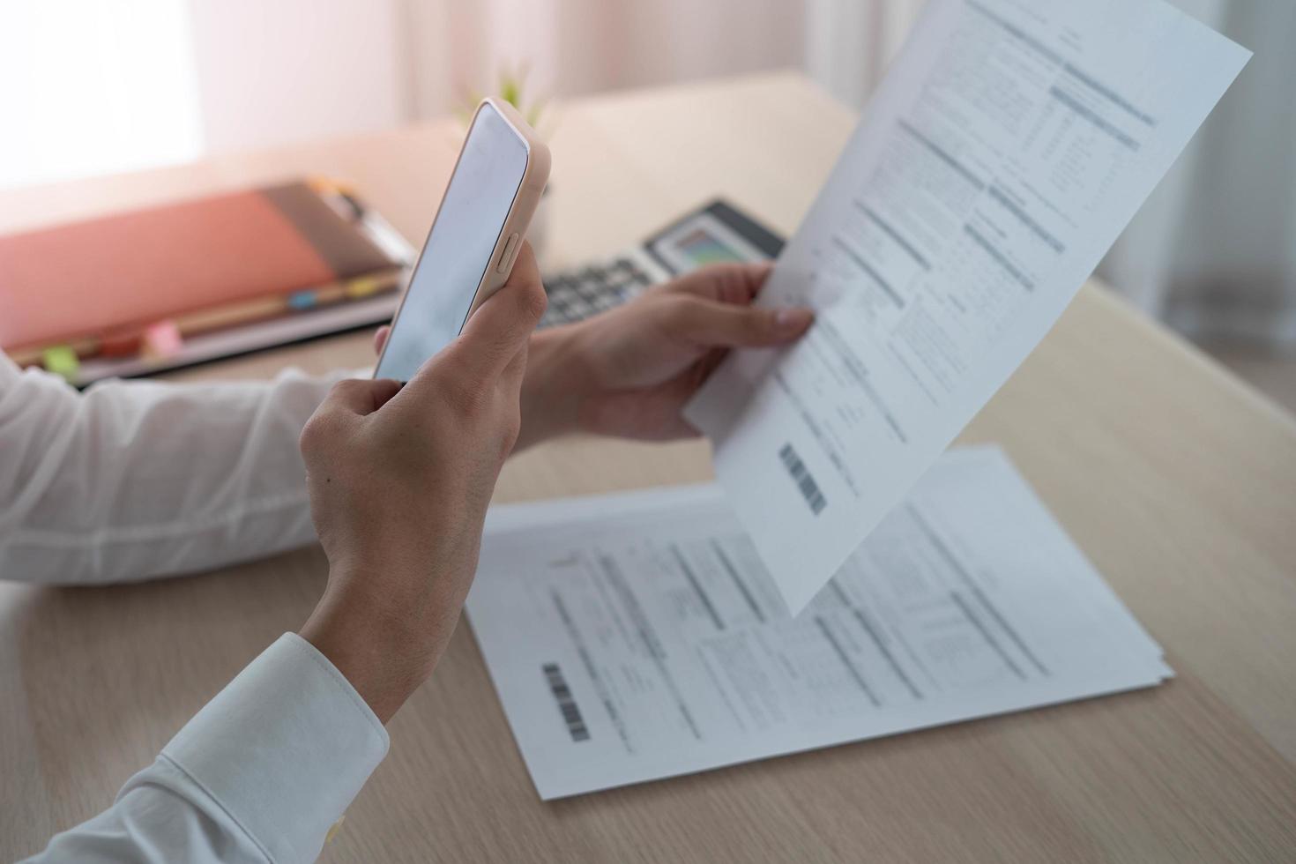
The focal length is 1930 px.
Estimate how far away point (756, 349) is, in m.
0.904
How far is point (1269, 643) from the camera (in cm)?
84.3
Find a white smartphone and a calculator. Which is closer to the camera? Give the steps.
White smartphone: at (469, 236), depth ≈ 74.4 cm
Calculator: at (659, 262), depth ≈ 109.9 cm
Compare the depths: 74.4 < 109.9
Answer: white smartphone
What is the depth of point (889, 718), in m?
0.794
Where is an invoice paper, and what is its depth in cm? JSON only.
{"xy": [763, 676], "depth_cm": 81.3}
